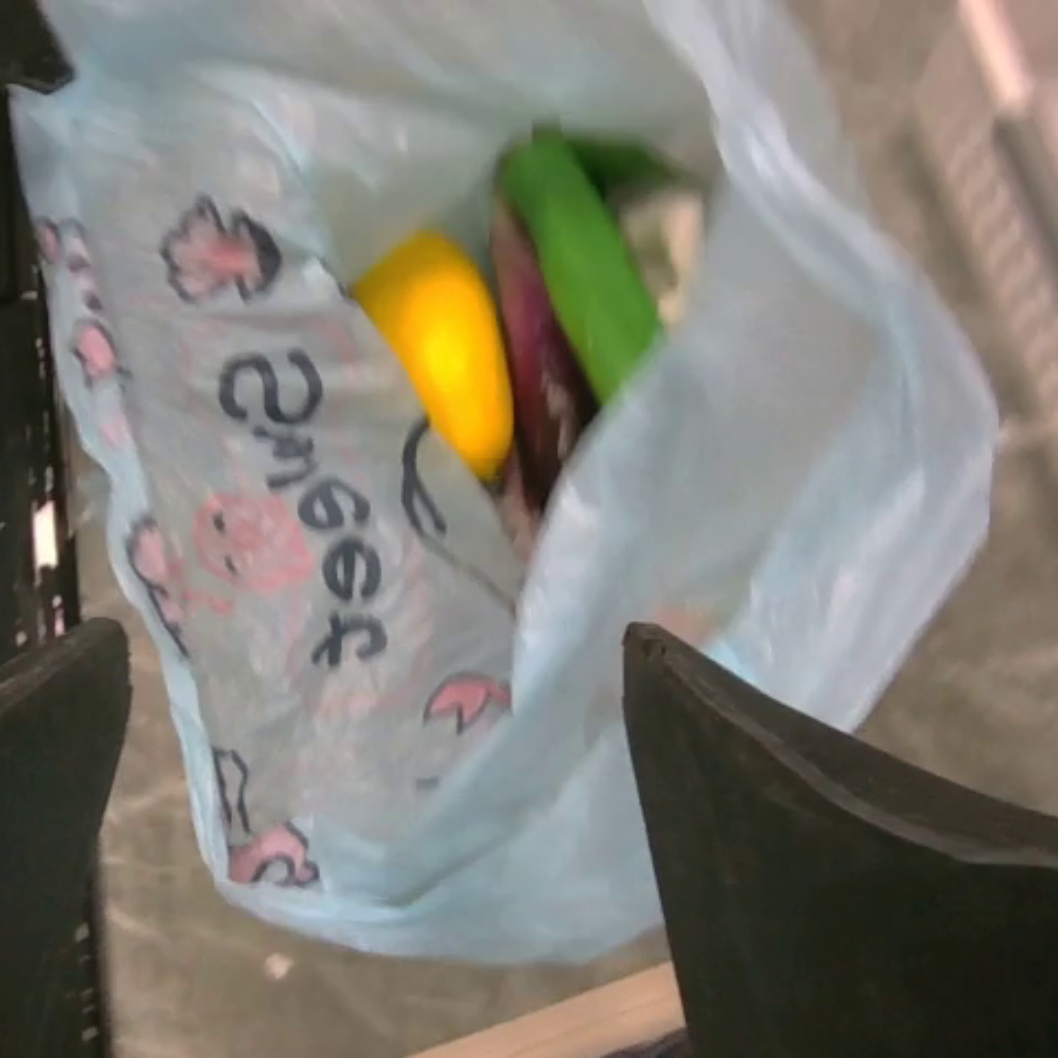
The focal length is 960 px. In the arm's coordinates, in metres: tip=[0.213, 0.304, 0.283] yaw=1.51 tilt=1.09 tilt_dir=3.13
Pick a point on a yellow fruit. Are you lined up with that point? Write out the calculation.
Yellow fruit: at (426, 298)
Going straight down, the gripper lands at: (435, 690)
Gap right in the image ≈ -0.005 m
Gap up in the image ≈ 0.154 m
Image right, in the arm's axes = (cos(yaw), sin(yaw)) = (cos(1.51), sin(1.51)) = (0.061, 0.998)
Image up, in the arm's axes = (-sin(yaw), cos(yaw)) = (-0.998, 0.061)
Move = gap right * image right + gap up * image up = -0.005 * (0.061, 0.998) + 0.154 * (-0.998, 0.061) = (-0.154, 0.004) m
New position = tip + move = (0.213, 0.304) + (-0.154, 0.004) = (0.059, 0.308) m
Length of the move = sqrt((-0.154)^2 + 0.004^2) = 0.154 m
Lined up (within 0.02 m)? 0.154 >= 0.02, so no
